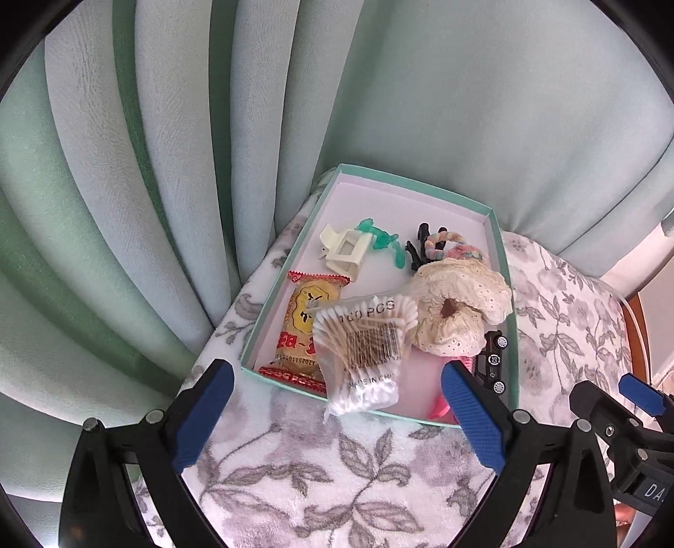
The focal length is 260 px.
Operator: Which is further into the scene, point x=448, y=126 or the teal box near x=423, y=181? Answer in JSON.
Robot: {"result": "teal box near x=423, y=181"}
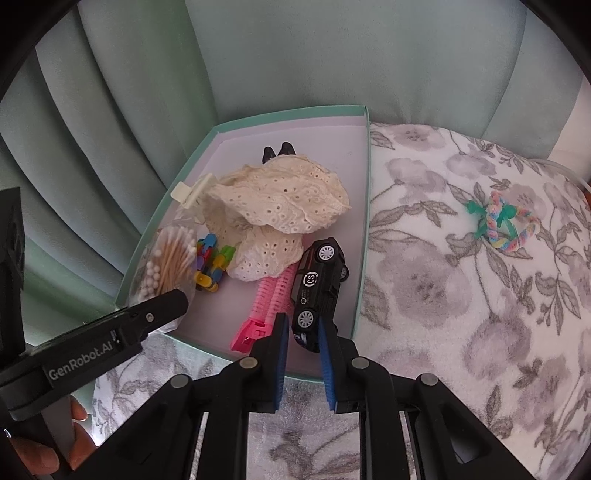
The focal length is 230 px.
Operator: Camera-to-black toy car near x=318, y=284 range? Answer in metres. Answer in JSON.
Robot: {"result_m": 0.134}
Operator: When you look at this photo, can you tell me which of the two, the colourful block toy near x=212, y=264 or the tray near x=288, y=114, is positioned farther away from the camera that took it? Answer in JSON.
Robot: {"result": "tray"}
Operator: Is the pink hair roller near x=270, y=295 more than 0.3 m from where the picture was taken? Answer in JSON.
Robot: {"result": false}
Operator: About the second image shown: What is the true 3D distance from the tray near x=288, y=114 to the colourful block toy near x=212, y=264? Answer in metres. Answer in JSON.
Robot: {"result_m": 0.227}
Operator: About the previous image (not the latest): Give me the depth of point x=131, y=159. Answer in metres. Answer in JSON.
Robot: {"result_m": 0.090}
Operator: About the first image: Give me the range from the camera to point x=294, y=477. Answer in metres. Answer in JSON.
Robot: {"result_m": 0.155}
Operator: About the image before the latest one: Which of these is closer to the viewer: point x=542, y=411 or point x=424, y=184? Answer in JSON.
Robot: {"result": "point x=542, y=411"}
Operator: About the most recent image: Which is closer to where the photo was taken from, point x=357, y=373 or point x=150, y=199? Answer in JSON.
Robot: {"result": "point x=357, y=373"}
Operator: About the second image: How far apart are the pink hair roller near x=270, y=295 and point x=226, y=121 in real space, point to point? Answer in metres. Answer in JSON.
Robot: {"result_m": 0.311}
